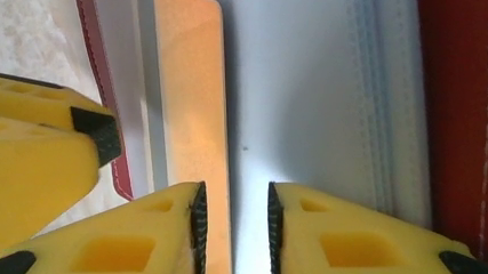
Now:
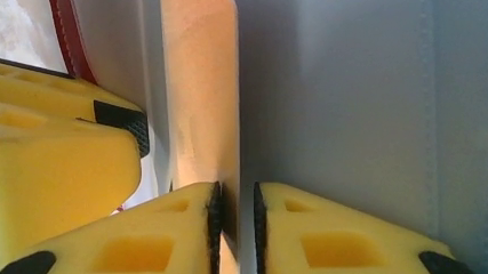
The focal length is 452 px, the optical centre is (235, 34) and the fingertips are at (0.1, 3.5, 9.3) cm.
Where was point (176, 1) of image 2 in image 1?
[168, 13]
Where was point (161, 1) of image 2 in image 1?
[156, 13]
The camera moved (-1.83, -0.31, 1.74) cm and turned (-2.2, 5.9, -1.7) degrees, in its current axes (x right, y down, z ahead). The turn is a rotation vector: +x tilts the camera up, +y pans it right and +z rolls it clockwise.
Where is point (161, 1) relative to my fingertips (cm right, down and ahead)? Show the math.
In image 1: (156, 13)
Lens distortion: small
Corrected for the turn = (156, 13) rotated by (2.2, -5.9, 1.7) degrees = (108, -8)
Parallax in x = 108 - 161 = -53 px
Pixels from centre = 108 - 235 = -127 px
Depth = (focal length * move right - pixels from centre * move ahead) / parallax = (452 * (-1.83) - (-127) * 1.74) / (-53) = (-827.16 - (-220.98)) / (-53) = -606.18 / (-53) = 11.4 cm
Right of the camera = (x - centre x) * depth / focal length = (161 - 235) * 11.4 / 452 = -1.9 cm
Down from the camera = (y - centre y) * depth / focal length = (1 - 34) * 11.4 / 452 = -0.8 cm
Offset = (right, down, depth) - fingertips = (-1.9, -0.8, 11.4) - (0.1, 3.5, 9.3) = (-2.0, -4.3, 2.1) cm
Would the fingertips close on that exact spot? no
